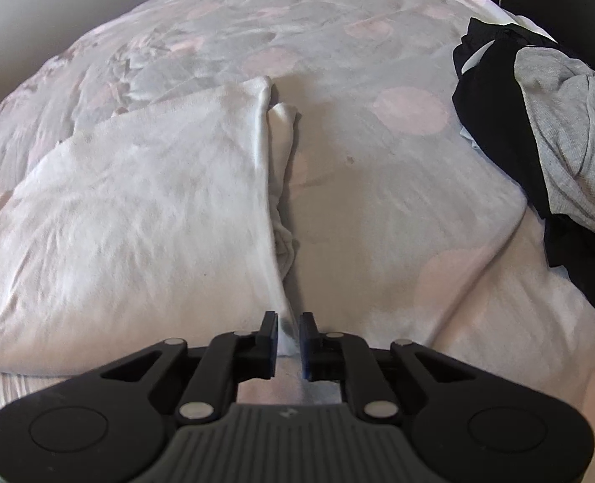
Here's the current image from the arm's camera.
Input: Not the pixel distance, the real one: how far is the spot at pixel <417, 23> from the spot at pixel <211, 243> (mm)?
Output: 421 mm
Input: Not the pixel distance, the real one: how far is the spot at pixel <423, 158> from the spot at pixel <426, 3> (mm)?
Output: 395 mm
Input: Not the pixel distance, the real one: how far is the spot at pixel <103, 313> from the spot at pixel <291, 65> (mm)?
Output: 326 mm
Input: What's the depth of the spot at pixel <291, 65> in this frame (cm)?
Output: 32.9 cm
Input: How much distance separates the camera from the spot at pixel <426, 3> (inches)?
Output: 15.4 in
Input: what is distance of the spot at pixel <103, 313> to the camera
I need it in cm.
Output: 21.6 cm
